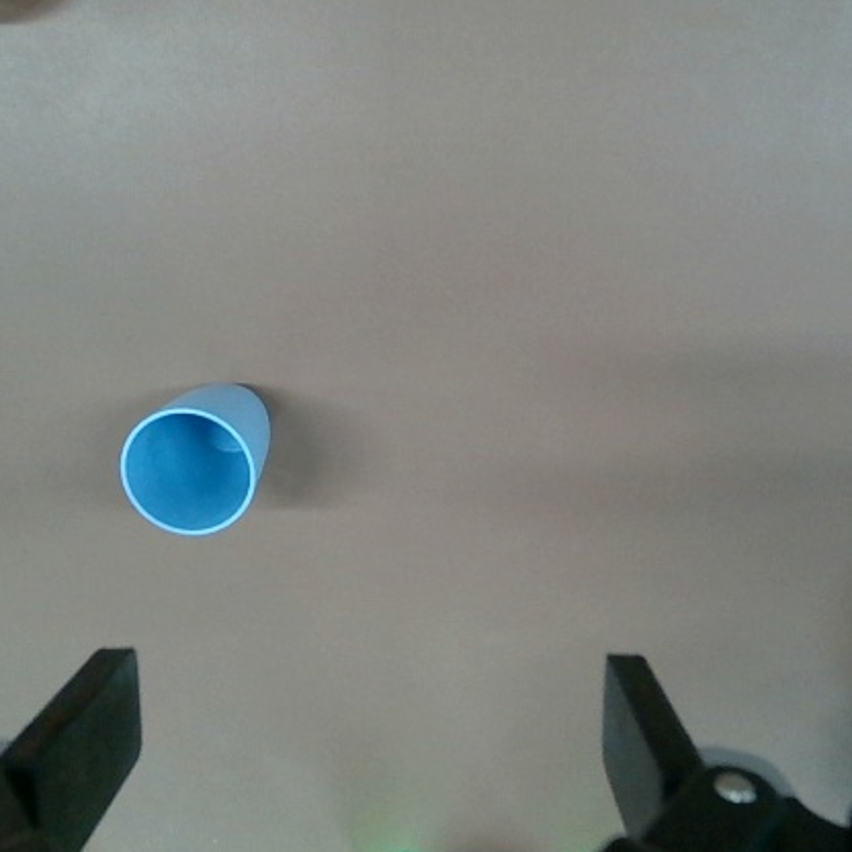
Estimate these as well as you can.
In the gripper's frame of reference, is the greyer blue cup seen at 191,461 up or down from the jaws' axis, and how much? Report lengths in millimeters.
down 36 millimeters
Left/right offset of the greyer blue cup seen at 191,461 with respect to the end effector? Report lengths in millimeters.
left 148 millimeters
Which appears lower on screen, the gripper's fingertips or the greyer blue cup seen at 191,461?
the gripper's fingertips
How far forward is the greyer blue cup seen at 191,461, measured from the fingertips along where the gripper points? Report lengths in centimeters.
around 37.2 centimeters
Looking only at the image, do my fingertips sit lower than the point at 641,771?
no
